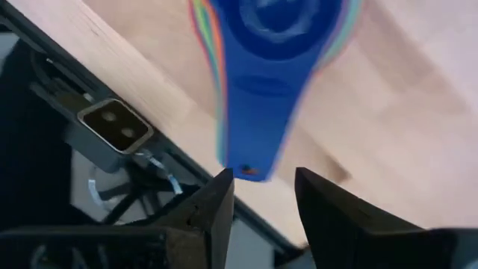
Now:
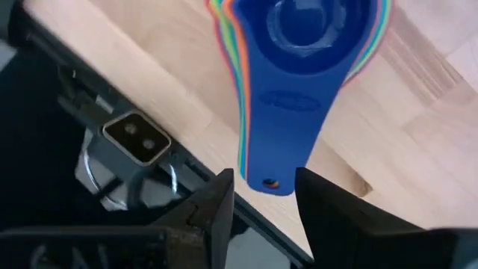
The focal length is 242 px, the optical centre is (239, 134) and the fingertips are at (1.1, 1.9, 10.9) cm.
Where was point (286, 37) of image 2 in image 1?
[260, 24]
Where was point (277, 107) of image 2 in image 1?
[251, 92]
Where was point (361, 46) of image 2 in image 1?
[330, 32]
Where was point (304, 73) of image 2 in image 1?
[277, 59]
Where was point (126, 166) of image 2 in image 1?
[106, 155]
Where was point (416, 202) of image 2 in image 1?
[392, 190]
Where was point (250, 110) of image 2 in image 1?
[227, 95]
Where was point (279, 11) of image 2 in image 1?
out of view
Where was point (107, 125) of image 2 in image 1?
[85, 112]
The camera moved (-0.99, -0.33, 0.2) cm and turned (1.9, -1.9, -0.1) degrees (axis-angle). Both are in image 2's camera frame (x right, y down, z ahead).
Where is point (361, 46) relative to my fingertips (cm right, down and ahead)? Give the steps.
In image 1: (330, 32)
Lens distortion: small
Corrected for the turn = (330, 32) rotated by (-1.9, 1.9, 0.1) degrees = (338, 40)
Parallax in x = 338 - 361 = -23 px
Pixels from centre = 338 - 239 = 99 px
Depth = (focal length * move right - pixels from centre * move ahead) / parallax = (242 * (-0.99) - 99 * 0.2) / (-23) = (-239.58 - 19.8) / (-23) = -259.38 / (-23) = 11.3 cm
Right of the camera = (x - centre x) * depth / focal length = (361 - 239) * 11.3 / 242 = 5.7 cm
Down from the camera = (y - centre y) * depth / focal length = (46 - 134) * 11.3 / 242 = -4.1 cm
Offset = (right, down, depth) - fingertips = (5.7, -4.1, 11.3) - (1.1, 1.9, 10.9) = (4.6, -6.0, 0.4) cm
If I closed now, would that point be between the fingertips? no
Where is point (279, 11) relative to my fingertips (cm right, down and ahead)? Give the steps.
In image 1: out of view, so can't triangulate
Depth ≈ 10.7 cm
Right of the camera = (x - centre x) * depth / focal length = (279 - 239) * 10.7 / 242 = 1.8 cm
Down from the camera = (y - centre y) * depth / focal length = (11 - 134) * 10.7 / 242 = -5.4 cm
Offset = (right, down, depth) - fingertips = (1.8, -5.4, 10.7) - (1.1, 1.9, 10.9) = (0.7, -7.3, -0.2) cm
If I closed now, would that point be between the fingertips? no
